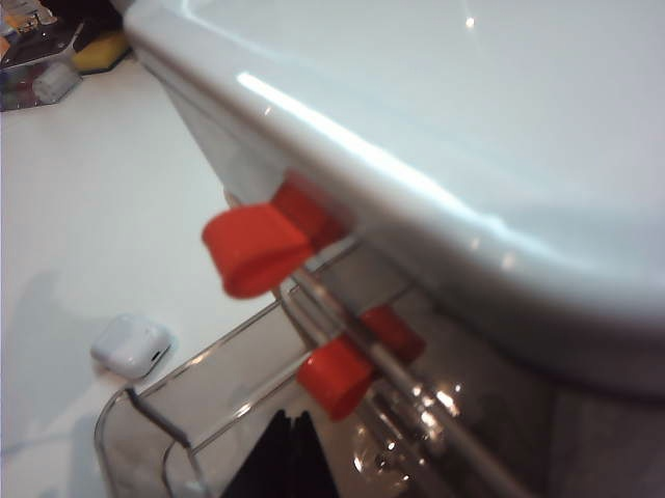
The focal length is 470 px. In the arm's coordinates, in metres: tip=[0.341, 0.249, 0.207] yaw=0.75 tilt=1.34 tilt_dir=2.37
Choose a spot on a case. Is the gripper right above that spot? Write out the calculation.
Case: at (132, 346)
Where the gripper would land: below the image
Error right in the image ≈ -0.187 m
Error up in the image ≈ 0.153 m
Image right, in the arm's axes = (cos(yaw), sin(yaw)) = (cos(0.75), sin(0.75)) = (0.732, 0.682)
Image up, in the arm's axes = (-sin(yaw), cos(yaw)) = (-0.682, 0.732)
Move = error right × image right + error up × image up = -0.187 × (0.732, 0.682) + 0.153 × (-0.682, 0.732) = (-0.241, -0.016) m
New position = tip + move = (0.341, 0.249) + (-0.241, -0.016) = (0.100, 0.233) m
Distance to move = √((-0.241)² + (-0.016)²) = 0.242 m
Lined up (within 0.02 m)? 0.242 ≥ 0.02, so no
